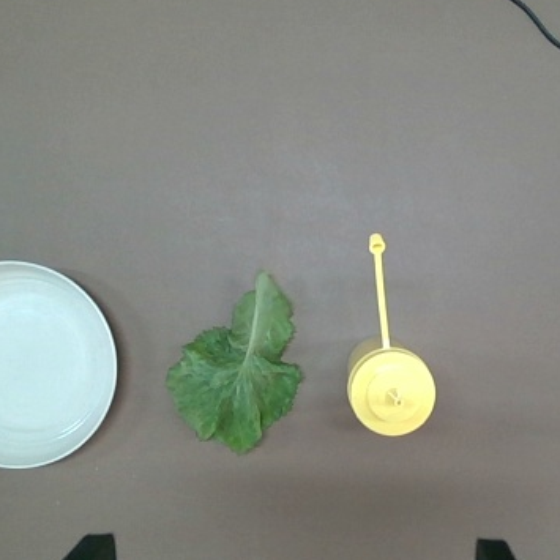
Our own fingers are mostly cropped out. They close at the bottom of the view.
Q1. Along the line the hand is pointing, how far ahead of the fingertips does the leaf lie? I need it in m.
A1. 0.419

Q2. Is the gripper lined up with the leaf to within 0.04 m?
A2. no

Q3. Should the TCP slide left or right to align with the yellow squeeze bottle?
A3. right

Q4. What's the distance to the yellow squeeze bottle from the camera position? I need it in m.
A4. 0.425

